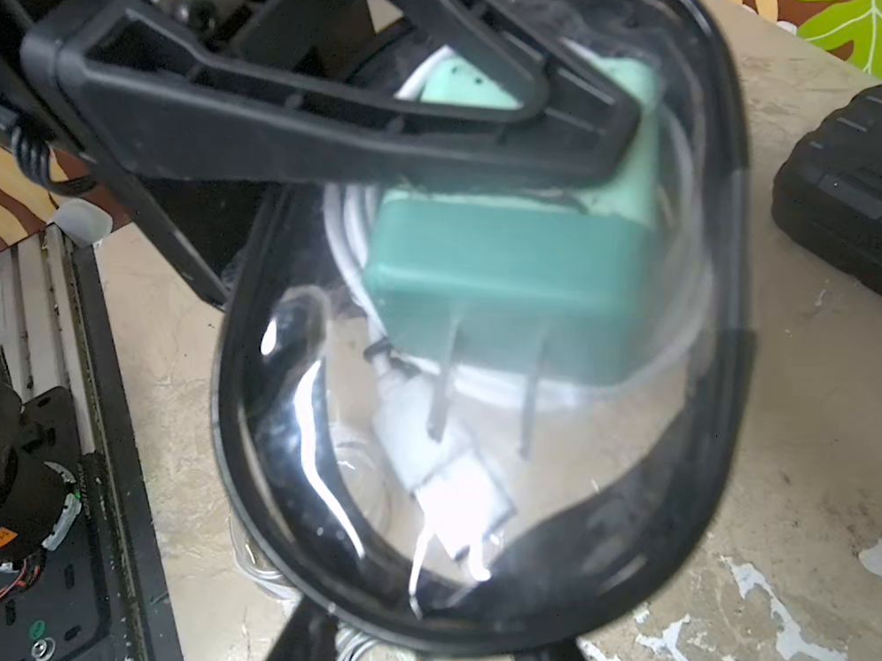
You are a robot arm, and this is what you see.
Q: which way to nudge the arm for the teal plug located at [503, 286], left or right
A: right
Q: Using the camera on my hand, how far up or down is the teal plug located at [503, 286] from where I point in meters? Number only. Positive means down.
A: -0.051
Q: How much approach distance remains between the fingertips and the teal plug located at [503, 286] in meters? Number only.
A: 0.010
